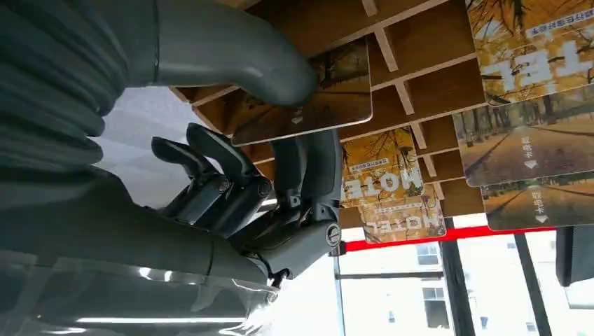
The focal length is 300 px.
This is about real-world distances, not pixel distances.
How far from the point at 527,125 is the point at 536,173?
21mm

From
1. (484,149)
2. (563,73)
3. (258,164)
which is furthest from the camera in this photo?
(258,164)

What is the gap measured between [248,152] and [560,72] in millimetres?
148

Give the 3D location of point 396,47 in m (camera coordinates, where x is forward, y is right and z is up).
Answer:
(0.125, 0.041, 0.051)

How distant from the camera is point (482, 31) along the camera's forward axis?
105mm

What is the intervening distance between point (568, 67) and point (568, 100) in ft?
0.125

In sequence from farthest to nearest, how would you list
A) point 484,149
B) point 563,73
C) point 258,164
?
point 258,164
point 484,149
point 563,73

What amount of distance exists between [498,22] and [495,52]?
0.034 ft

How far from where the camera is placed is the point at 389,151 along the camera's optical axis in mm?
163

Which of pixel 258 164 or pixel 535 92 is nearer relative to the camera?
pixel 535 92

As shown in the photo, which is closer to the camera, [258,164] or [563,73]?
[563,73]

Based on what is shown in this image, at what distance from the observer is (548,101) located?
0.127m

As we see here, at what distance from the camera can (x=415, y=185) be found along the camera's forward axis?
157mm

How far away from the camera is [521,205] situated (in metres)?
0.165

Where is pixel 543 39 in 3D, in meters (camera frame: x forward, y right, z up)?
(0.098, 0.080, 0.043)

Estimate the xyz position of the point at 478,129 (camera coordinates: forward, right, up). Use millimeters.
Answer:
(141, 85, 19)

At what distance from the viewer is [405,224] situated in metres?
0.197

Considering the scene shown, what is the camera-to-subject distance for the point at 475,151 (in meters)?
0.142

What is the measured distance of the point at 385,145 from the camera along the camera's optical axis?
0.163m

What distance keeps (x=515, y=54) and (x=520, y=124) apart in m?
0.044

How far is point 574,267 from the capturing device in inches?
21.95
